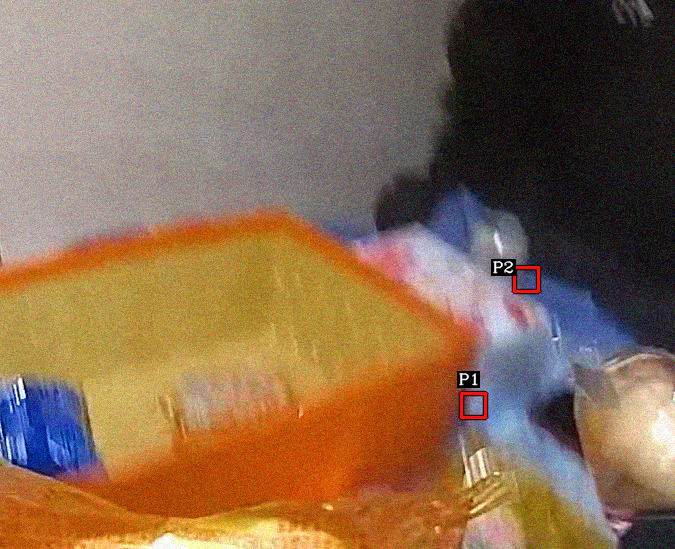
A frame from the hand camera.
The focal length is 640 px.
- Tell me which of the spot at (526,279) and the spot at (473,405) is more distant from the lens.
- the spot at (526,279)
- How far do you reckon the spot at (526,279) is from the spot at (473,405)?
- 0.263 meters
